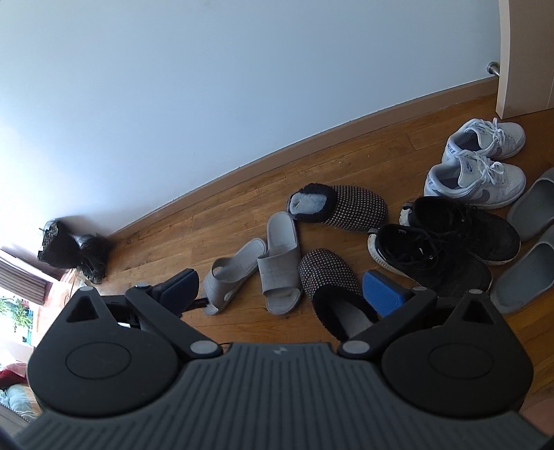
**Question:** the depth at the surface at (x=398, y=333)? No need to be exact.
**Answer:** roughly 3 inches

**Question:** Given the surface at (x=464, y=397) and the surface at (x=193, y=234), return the one closer to the camera.
**Answer:** the surface at (x=464, y=397)

**Question:** How far is the surface at (x=258, y=387) from me, looking through this camera? No need to be exact.
**Answer:** roughly 2 inches

**Question:** How far is the surface at (x=398, y=333) located from the surface at (x=345, y=206)? No need to be exact.
**Answer:** roughly 19 inches

